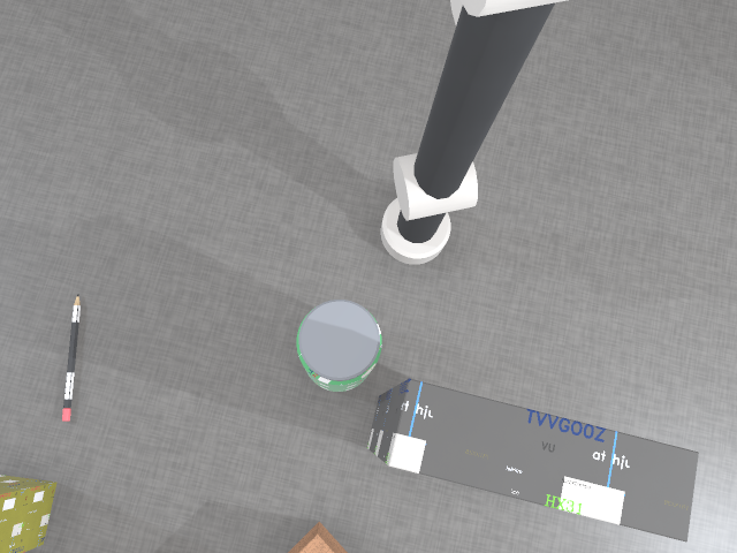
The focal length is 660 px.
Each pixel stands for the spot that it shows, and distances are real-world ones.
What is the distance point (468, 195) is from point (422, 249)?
14.0 centimetres

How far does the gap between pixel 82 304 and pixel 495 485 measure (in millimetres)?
485

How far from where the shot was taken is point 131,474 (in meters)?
0.657

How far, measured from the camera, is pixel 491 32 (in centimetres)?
32.0

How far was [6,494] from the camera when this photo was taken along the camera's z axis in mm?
550

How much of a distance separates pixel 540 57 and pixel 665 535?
1.844 ft

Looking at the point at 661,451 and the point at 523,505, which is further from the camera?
the point at 523,505

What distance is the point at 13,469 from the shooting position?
2.140 ft

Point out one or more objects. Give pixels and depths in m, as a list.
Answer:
- box (536, 457): 0.403 m
- pencil (71, 361): 0.670 m
- jar (339, 345): 0.541 m

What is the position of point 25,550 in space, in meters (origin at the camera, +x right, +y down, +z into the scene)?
(-0.312, 0.249, 0.601)

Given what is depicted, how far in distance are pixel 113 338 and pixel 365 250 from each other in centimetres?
27.9

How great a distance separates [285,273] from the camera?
0.708 metres

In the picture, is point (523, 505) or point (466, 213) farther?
point (466, 213)

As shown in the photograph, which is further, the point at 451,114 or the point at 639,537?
the point at 639,537

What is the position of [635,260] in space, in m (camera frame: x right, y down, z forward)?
(0.293, -0.017, 0.730)

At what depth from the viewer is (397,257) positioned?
2.308ft

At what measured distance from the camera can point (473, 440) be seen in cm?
40.3

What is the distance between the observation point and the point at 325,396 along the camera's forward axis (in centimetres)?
68.2
